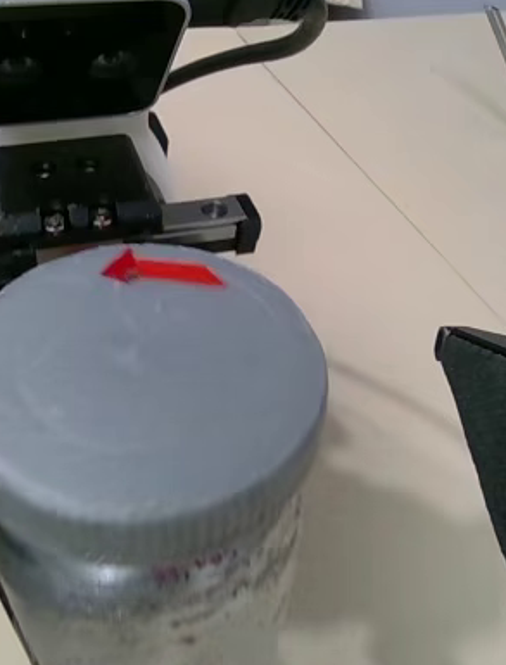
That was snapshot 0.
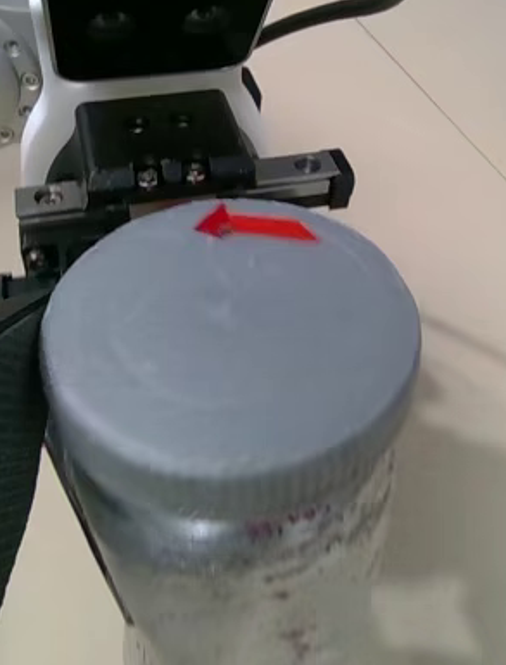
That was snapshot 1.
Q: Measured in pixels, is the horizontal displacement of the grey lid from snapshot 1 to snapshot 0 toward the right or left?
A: Left.
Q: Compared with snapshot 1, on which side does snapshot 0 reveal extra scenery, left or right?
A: Right.
